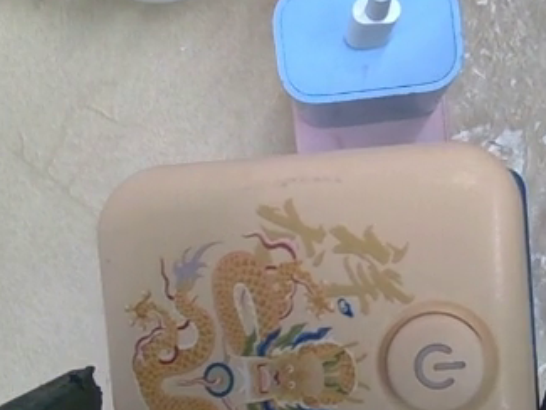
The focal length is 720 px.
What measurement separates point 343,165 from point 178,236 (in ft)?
0.075

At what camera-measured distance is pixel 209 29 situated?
24.3 cm

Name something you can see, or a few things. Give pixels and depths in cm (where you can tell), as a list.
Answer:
- pink socket strip (370,131)
- small light-blue charger (341,59): 16.7 cm

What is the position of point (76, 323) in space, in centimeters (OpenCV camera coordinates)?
(-6.4, 4.0, 24.6)

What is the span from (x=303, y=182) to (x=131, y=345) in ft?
0.101

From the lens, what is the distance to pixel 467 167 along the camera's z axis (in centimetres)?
9.0

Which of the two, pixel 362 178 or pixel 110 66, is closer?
pixel 362 178

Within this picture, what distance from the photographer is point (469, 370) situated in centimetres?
8.7

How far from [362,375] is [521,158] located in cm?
15.9

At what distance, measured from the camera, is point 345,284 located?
0.297ft

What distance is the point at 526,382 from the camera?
0.291 ft

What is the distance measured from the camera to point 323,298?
91mm

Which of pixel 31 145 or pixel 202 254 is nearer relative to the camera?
pixel 202 254

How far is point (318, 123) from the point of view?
184 mm

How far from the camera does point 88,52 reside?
248mm

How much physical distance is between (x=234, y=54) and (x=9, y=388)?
13.4 centimetres

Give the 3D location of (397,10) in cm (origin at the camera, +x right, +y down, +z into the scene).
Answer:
(2.7, -4.1, 15.7)
